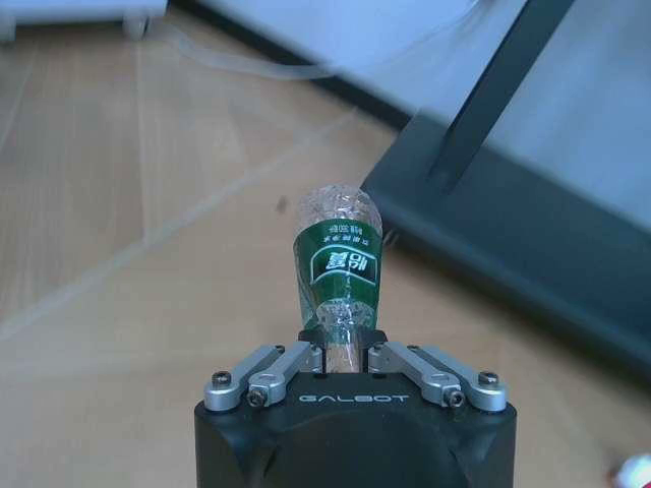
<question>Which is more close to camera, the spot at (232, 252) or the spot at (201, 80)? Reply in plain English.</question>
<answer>That would be the spot at (232, 252).</answer>
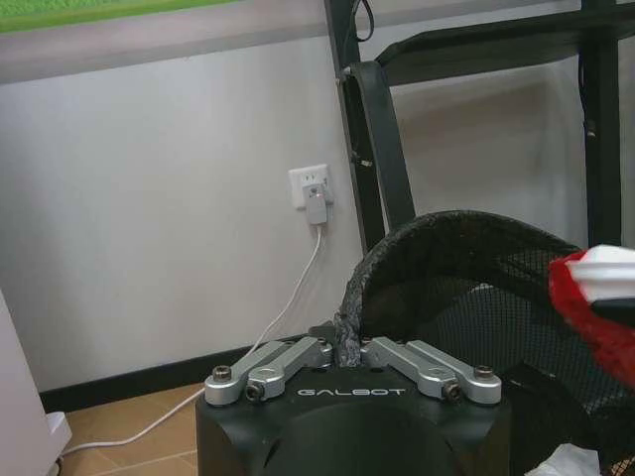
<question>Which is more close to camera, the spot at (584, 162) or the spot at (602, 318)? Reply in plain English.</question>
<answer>That would be the spot at (602, 318).</answer>
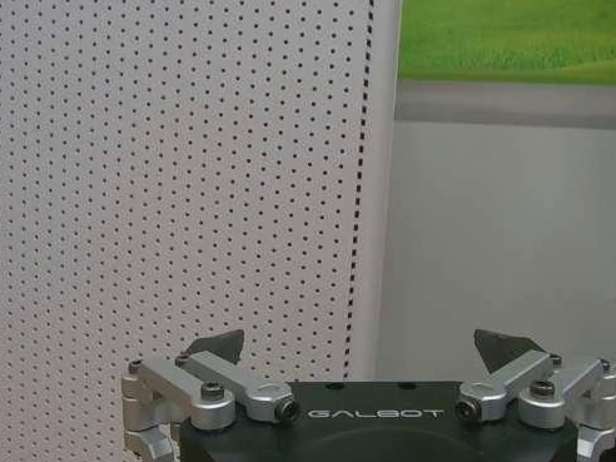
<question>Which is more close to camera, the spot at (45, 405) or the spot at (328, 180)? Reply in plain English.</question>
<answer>That would be the spot at (328, 180).</answer>
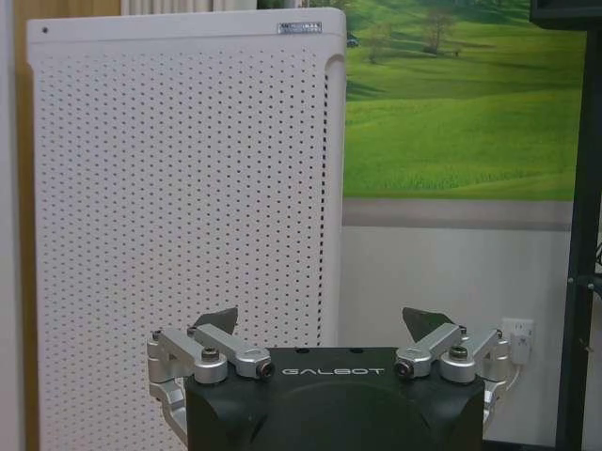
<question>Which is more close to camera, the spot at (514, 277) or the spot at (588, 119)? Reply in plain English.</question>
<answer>That would be the spot at (588, 119).</answer>
